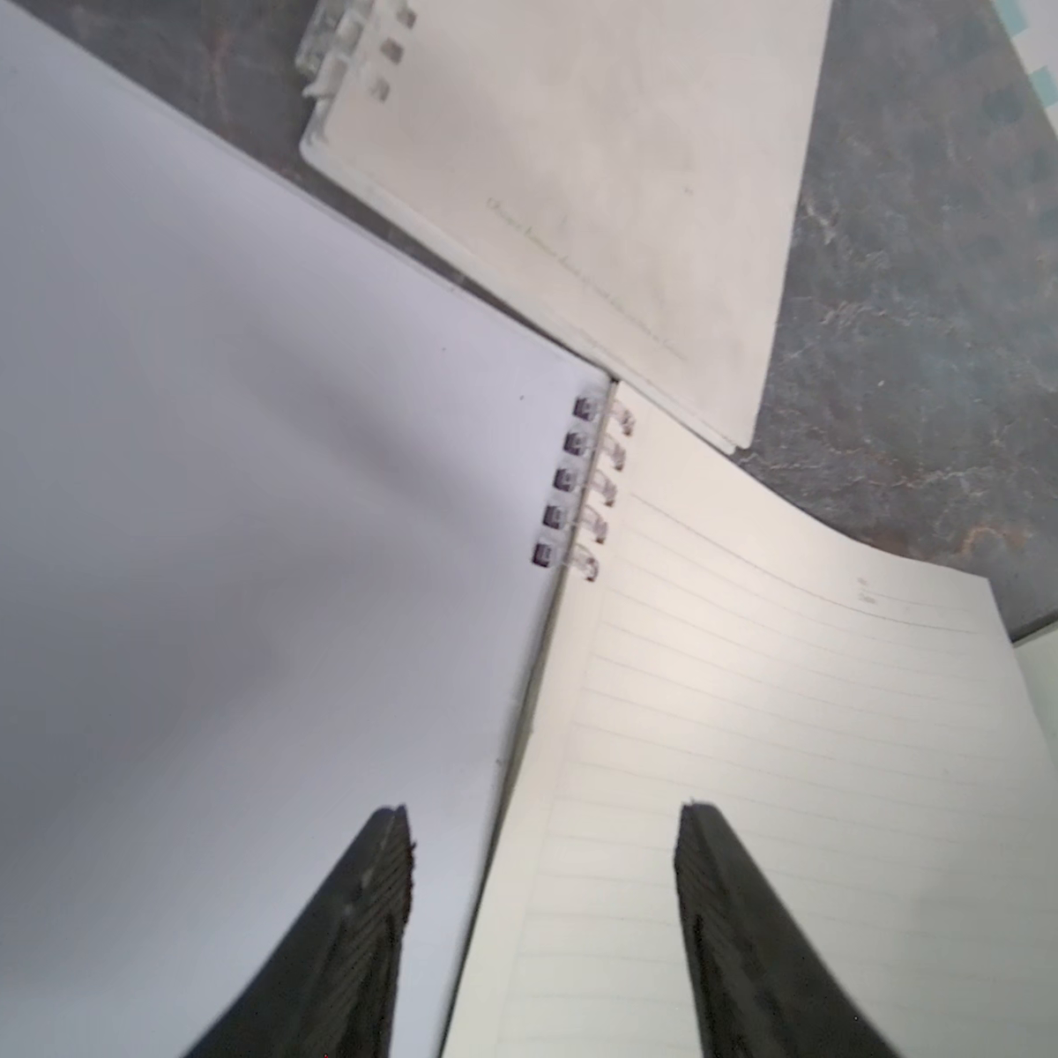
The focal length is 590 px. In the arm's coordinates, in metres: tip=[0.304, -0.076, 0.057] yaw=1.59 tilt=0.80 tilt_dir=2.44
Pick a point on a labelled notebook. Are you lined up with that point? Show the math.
Labelled notebook: pixel (575, 141)
Where the gripper would land if it went straight down: (419, 772)
Offset right in the image: about 0.040 m
Offset up in the image: about 0.154 m
Image right, in the arm's axes = (cos(yaw), sin(yaw)) = (cos(1.59), sin(1.59)) = (-0.019, 1.000)
Image up, in the arm's axes = (-sin(yaw), cos(yaw)) = (-1.000, -0.019)
Move = offset right * image right + offset up * image up = 0.040 * (-0.019, 1.000) + 0.154 * (-1.000, -0.019) = (-0.155, 0.037) m
Target = tip + move = (0.304, -0.076) + (-0.155, 0.037) = (0.149, -0.039) m
Distance to move = sqrt((-0.155)^2 + 0.037^2) = 0.159 m
Lined up (within 0.02 m)? 0.159 >= 0.02, so no
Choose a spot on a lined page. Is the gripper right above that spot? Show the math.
Lined page: pixel (781, 674)
Where the gripper would land if it went straight down: (419, 772)
Offset right in the image: about 0.132 m
Offset up in the image: about 0.009 m
Image right, in the arm's axes = (cos(yaw), sin(yaw)) = (cos(1.59), sin(1.59)) = (-0.019, 1.000)
Image up, in the arm's axes = (-sin(yaw), cos(yaw)) = (-1.000, -0.019)
Move = offset right * image right + offset up * image up = 0.132 * (-0.019, 1.000) + 0.009 * (-1.000, -0.019) = (-0.012, 0.132) m
Target = tip + move = (0.304, -0.076) + (-0.012, 0.132) = (0.292, 0.056) m
Distance to move = sqrt((-0.012)^2 + 0.132^2) = 0.133 m
Lined up (within 0.02 m)? 0.133 >= 0.02, so no
